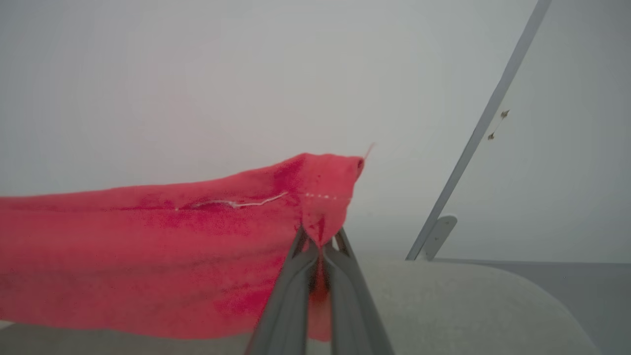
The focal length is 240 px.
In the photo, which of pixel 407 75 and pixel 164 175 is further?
pixel 164 175

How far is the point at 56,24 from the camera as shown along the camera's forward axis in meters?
0.227

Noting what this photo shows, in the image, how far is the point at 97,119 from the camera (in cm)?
29.2

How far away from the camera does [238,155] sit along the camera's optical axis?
1.104 ft

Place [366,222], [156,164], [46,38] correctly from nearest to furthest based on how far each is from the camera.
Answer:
[46,38]
[156,164]
[366,222]

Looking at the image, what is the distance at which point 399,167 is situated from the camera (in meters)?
0.364

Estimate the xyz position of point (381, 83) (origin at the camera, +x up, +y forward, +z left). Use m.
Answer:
(0.109, 0.285, -0.078)

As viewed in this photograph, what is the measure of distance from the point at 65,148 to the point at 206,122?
202 millimetres

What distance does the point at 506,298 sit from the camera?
273mm

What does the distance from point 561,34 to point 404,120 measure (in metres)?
0.237

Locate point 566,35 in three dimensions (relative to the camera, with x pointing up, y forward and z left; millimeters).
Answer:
(188, 303, -334)

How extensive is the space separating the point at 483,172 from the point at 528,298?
231 millimetres

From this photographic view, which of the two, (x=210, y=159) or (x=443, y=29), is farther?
(x=210, y=159)

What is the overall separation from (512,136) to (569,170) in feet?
0.605

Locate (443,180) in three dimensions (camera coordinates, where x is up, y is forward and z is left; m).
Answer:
(-0.006, 0.388, -0.206)

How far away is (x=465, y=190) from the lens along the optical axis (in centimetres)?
46.7

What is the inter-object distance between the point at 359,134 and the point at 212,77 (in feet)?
0.622

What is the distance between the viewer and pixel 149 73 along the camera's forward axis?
263 mm

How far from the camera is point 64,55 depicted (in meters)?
0.245

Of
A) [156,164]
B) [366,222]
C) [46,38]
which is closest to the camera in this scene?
[46,38]

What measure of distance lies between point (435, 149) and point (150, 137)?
1.263ft

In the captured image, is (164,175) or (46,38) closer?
(46,38)

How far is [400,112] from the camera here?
1.015 ft
